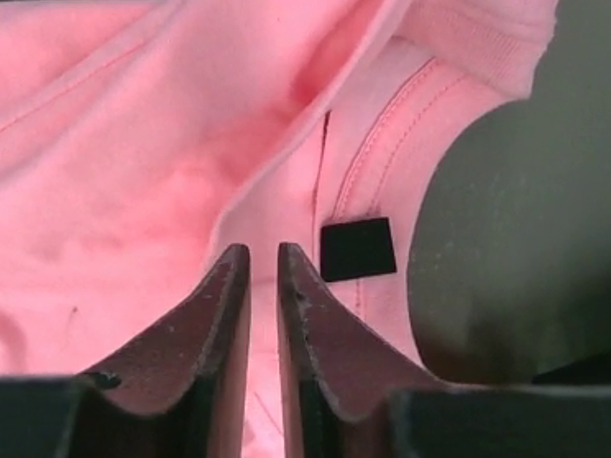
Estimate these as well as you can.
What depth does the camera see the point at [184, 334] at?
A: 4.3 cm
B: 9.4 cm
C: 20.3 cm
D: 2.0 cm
B: 9.4 cm
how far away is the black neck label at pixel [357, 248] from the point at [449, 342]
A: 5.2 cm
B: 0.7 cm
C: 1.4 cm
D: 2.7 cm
A: 5.2 cm
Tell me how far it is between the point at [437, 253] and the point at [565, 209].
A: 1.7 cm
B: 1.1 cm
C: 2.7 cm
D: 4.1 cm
D: 4.1 cm
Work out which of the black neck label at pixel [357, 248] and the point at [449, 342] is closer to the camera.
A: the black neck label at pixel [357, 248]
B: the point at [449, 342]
A: the black neck label at pixel [357, 248]
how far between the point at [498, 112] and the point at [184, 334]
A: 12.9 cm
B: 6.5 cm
A: 12.9 cm
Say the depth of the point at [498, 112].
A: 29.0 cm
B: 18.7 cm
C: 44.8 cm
B: 18.7 cm
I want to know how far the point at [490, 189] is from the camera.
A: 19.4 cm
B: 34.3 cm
A: 19.4 cm
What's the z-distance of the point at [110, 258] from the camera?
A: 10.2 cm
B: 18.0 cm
B: 18.0 cm
